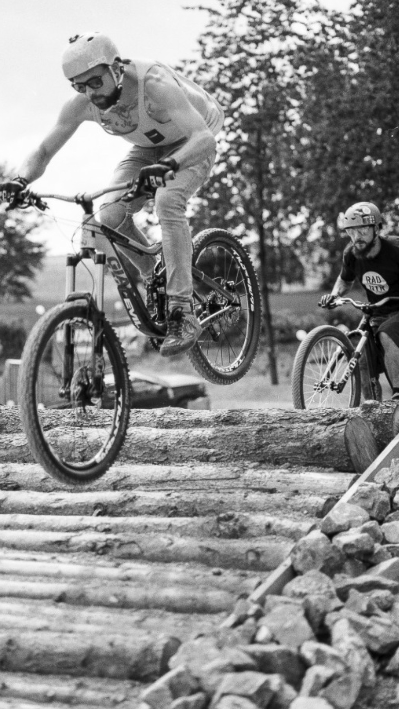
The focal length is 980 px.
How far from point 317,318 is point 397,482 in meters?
19.7

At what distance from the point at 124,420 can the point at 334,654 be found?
73.9 inches

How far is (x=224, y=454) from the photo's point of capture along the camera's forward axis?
22.8 ft

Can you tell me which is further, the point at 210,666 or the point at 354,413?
the point at 354,413

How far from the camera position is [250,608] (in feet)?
14.9

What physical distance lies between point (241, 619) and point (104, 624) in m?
0.67

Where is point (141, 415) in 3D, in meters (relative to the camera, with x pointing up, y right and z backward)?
(-0.48, -0.46, -7.78)

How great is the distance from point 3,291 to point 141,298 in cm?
2904

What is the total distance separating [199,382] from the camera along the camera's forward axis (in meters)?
15.4

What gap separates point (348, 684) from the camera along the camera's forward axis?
414 cm

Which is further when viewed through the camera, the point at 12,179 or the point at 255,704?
the point at 12,179

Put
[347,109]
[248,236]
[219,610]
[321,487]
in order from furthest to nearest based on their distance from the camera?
[248,236] → [347,109] → [321,487] → [219,610]

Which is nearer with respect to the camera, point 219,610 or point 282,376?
point 219,610

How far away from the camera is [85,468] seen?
530cm

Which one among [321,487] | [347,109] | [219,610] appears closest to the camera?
[219,610]

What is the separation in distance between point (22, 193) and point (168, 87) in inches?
39.8

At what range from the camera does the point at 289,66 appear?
18.7 metres

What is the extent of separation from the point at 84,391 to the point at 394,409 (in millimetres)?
2851

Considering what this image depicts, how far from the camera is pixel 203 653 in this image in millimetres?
4199

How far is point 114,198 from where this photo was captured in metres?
5.84

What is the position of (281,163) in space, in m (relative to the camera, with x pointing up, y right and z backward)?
(3.61, 1.54, -18.41)

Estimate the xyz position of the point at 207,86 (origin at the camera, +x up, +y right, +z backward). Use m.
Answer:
(5.13, 0.15, -18.64)

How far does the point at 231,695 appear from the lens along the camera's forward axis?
391 cm
